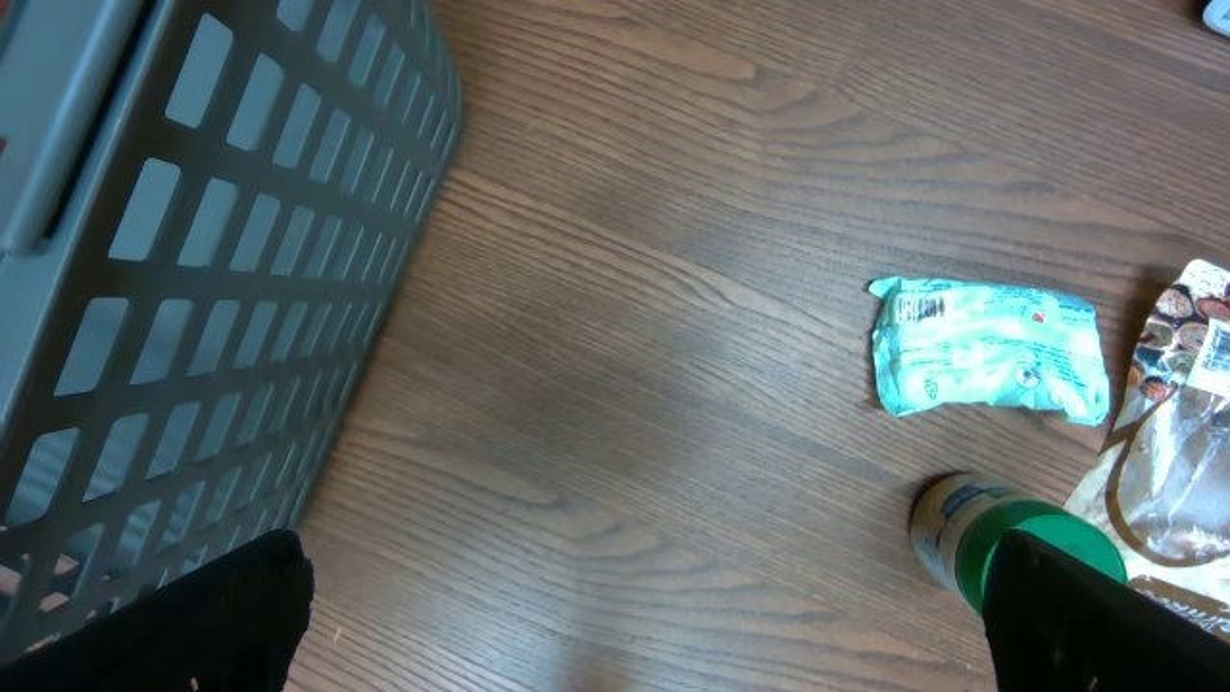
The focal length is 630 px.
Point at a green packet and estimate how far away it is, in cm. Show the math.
Location: (992, 345)
Endpoints: (986, 403), (992, 284)
Size in pixels = √((992 − 986)² + (403 − 284)²) = 119 px
Physical size ≈ 6.6 cm
Distance = focal length × physical size ÷ size in pixels = 630 × 6.6 ÷ 119 = 34.9 cm
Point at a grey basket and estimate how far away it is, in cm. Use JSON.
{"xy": [198, 285], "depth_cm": 18.0}
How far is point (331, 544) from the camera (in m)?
0.40
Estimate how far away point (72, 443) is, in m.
0.16
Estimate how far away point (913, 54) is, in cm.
36.4
